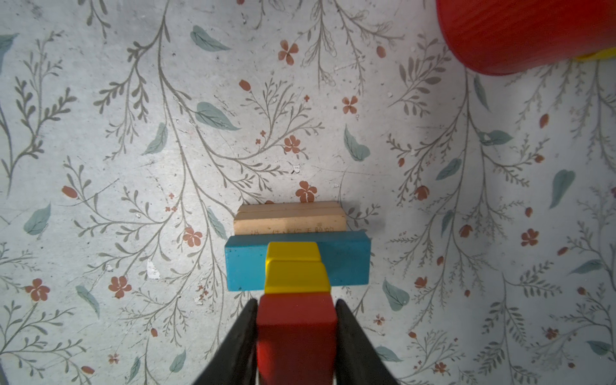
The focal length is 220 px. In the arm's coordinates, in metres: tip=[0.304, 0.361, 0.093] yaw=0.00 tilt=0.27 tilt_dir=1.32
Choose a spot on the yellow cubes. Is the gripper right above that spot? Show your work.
Yellow cubes: at (295, 268)
Where the gripper would land: (294, 312)
Offset right in the picture ~ 0.001 m
Offset up in the picture ~ 0.012 m
Picture right, in the arm's axes = (cos(yaw), sin(yaw)) = (cos(0.00), sin(0.00)) = (1.000, 0.000)
Picture up, in the arm's axes = (-sin(yaw), cos(yaw)) = (0.000, 1.000)
Move = offset right * picture right + offset up * picture up = 0.001 * (1.000, 0.000) + 0.012 * (0.000, 1.000) = (0.001, 0.012) m
Target = tip + move = (0.304, 0.361) + (0.001, 0.012) = (0.305, 0.373) m
Distance to move = sqrt(0.001**2 + 0.012**2) = 0.012 m
Lined up (within 0.02 m)? 0.012 < 0.02, so yes
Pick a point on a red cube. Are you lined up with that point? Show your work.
Red cube: at (296, 336)
Where the gripper would land: (294, 312)
Offset right in the picture ~ 0.000 m
Offset up in the picture ~ 0.005 m (as if seen from straight overhead; perspective puts the point's pixel below the landing spot)
Picture right, in the arm's axes = (cos(yaw), sin(yaw)) = (cos(0.00), sin(0.00)) = (1.000, 0.000)
Picture up, in the arm's axes = (-sin(yaw), cos(yaw)) = (0.000, 1.000)
Move = offset right * picture right + offset up * picture up = 0.000 * (1.000, 0.000) + 0.005 * (0.000, 1.000) = (0.000, 0.005) m
Target = tip + move = (0.304, 0.361) + (0.000, 0.005) = (0.304, 0.366) m
Distance to move = sqrt(0.000**2 + 0.005**2) = 0.005 m
Lined up (within 0.02 m)? 0.005 < 0.02, so yes
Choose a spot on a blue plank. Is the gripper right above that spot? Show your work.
Blue plank: at (246, 263)
Where the gripper would land: (294, 312)
Offset right in the picture ~ -0.026 m
Offset up in the picture ~ 0.000 m
Picture right, in the arm's axes = (cos(yaw), sin(yaw)) = (cos(0.00), sin(0.00)) = (1.000, 0.000)
Picture up, in the arm's axes = (-sin(yaw), cos(yaw)) = (0.000, 1.000)
Move = offset right * picture right + offset up * picture up = -0.026 * (1.000, 0.000) + 0.000 * (0.000, 1.000) = (-0.026, 0.000) m
Target = tip + move = (0.304, 0.361) + (-0.026, 0.000) = (0.278, 0.361) m
Distance to move = sqrt((-0.026)**2 + 0.000**2) = 0.026 m
Lined up (within 0.02 m)? 0.026 >= 0.02, so no
